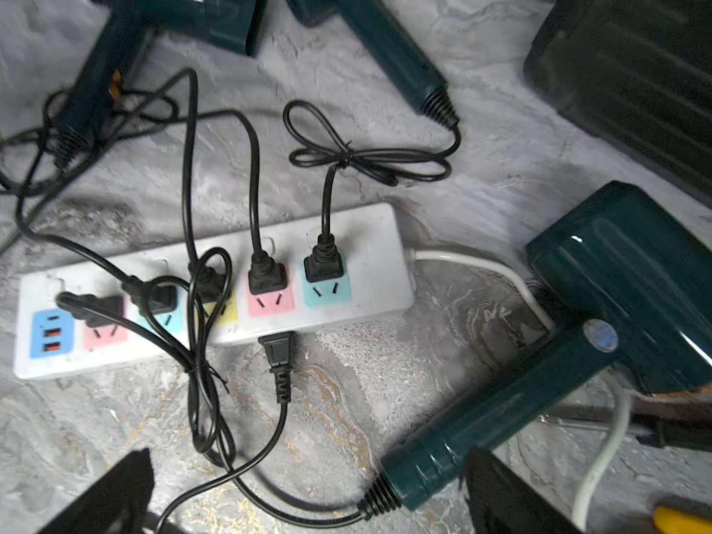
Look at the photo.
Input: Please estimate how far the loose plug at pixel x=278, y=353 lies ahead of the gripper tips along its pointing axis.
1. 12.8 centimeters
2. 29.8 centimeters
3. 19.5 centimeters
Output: 1. 12.8 centimeters
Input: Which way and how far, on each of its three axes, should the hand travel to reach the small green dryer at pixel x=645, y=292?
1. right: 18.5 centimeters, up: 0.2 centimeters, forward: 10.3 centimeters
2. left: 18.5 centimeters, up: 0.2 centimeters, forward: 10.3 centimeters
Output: 1. right: 18.5 centimeters, up: 0.2 centimeters, forward: 10.3 centimeters
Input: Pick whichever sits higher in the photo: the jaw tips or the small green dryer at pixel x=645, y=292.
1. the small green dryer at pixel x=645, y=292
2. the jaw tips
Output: 1. the small green dryer at pixel x=645, y=292
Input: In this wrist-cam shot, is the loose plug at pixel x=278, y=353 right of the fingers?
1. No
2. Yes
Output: 1. No
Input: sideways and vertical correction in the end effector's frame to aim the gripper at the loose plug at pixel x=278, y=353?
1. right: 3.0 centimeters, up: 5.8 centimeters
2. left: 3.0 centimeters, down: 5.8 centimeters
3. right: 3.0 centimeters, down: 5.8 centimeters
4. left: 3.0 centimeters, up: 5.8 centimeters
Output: 2. left: 3.0 centimeters, down: 5.8 centimeters
